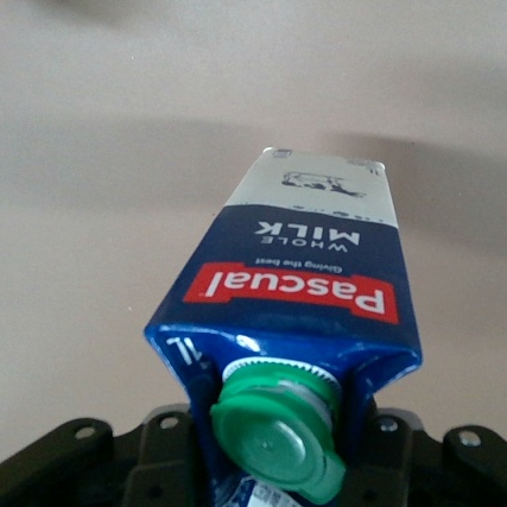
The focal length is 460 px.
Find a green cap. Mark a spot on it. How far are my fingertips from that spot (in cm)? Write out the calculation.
Where the fingertips would meet: at (291, 402), depth ~ 16.4 cm
Green cap: at (276, 410), depth ~ 10.6 cm
Forward = object depth - fingertip depth = 10.6 - 16.4 = -5.8 cm
Right of the fingertips ~ 0.0 cm
Down from the fingertips ~ -2.0 cm
Straight-line distance = sqrt(forward**2 + right**2 + down**2) = sqrt((-5.8)**2 + 0.0**2 + (-2.0)**2) = 6.1 cm
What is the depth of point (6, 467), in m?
0.10
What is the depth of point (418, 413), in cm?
54.7
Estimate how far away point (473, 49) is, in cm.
39.5
